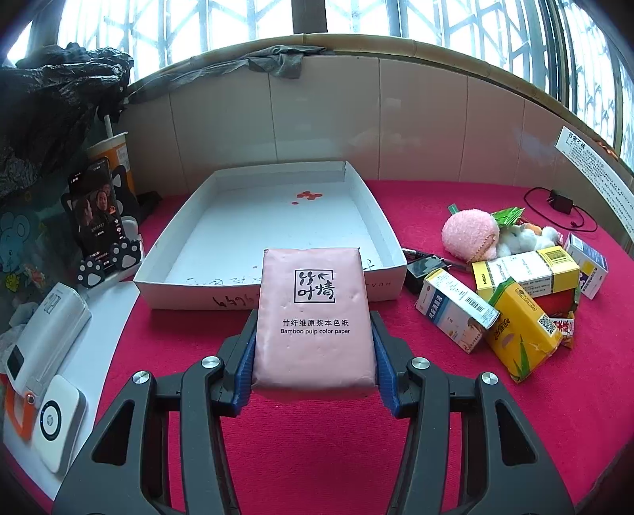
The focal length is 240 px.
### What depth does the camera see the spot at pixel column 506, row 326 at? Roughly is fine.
14 centimetres

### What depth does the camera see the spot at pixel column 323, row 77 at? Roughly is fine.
34 centimetres

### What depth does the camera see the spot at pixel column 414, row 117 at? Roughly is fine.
38 centimetres

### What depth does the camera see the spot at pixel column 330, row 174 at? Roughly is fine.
43 centimetres

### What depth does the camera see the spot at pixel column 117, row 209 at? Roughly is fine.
24 centimetres

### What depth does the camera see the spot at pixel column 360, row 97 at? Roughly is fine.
36 centimetres

